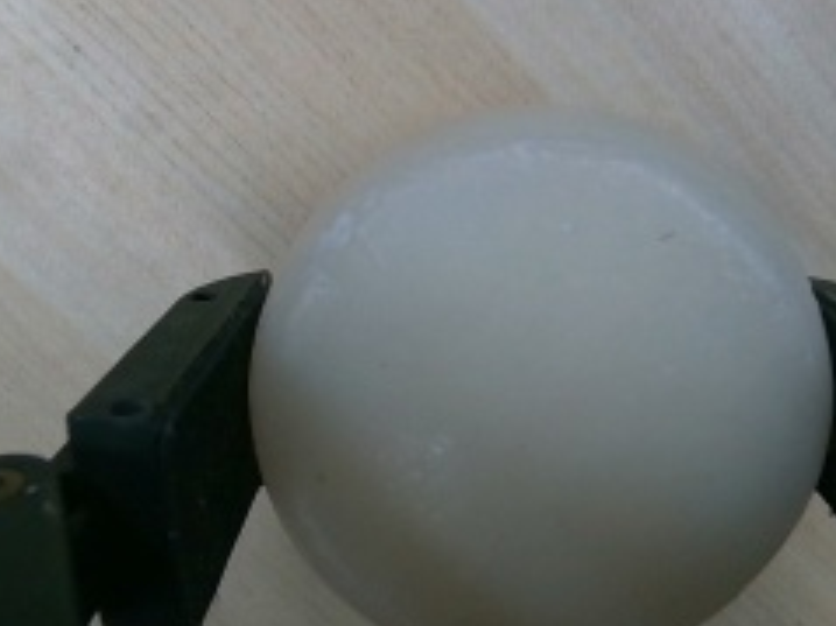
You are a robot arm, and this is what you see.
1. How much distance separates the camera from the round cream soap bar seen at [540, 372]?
Approx. 7.5 cm.
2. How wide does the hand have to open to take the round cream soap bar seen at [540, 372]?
Approx. 6.1 cm.
